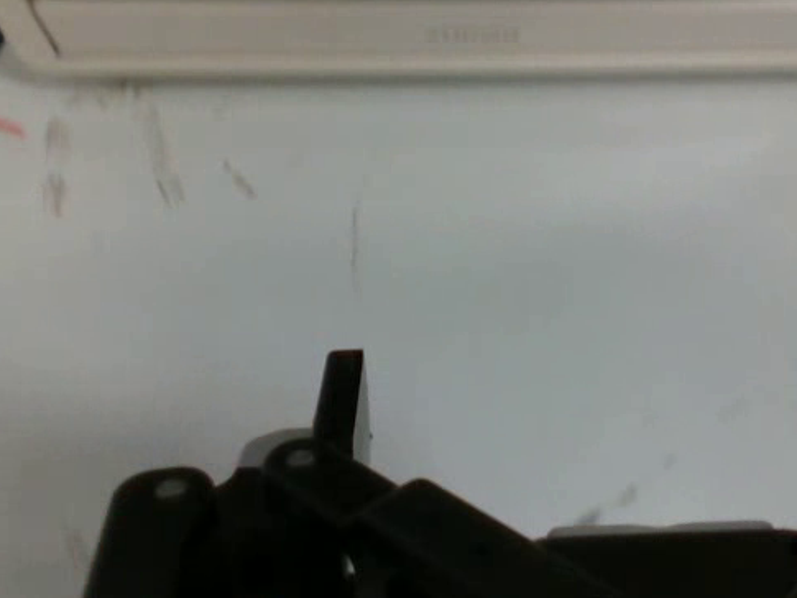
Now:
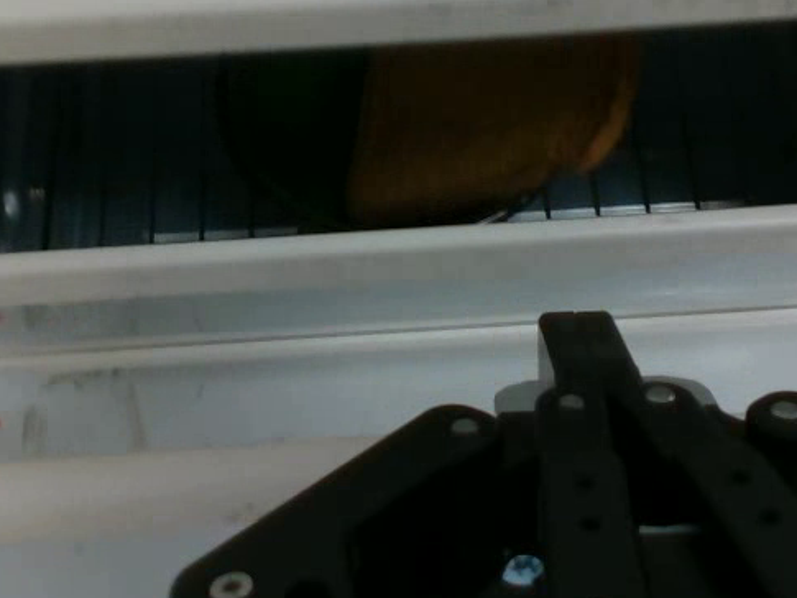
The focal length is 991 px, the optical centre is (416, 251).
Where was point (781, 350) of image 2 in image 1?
[764, 98]
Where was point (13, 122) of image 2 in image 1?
out of view
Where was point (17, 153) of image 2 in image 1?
out of view
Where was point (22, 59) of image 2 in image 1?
out of view
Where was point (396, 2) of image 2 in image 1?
out of view
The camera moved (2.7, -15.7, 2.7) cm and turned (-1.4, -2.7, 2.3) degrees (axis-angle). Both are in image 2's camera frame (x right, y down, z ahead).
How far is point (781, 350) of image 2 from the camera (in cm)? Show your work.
Same point in image 1: (764, 98)
Lens distortion: small
With the camera's turn undone = (764, 98) rotated by (1.4, 2.7, -2.3) degrees = (812, 55)
Shift in y = 55 - 350 = -295 px
Pixels from centre = 55 - 251 = -196 px
Depth = (focal length · move down - pixels from centre · move ahead) / shift = (991 · (-15.7) - (-196) · 2.7) / (-295) = (-15558.7 - (-529.2)) / (-295) = -15029.5 / (-295) = 50.9 cm
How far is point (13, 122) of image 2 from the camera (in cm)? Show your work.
Same point in image 1: out of view, so can't triangulate
Depth by eye ≈ 44.4 cm
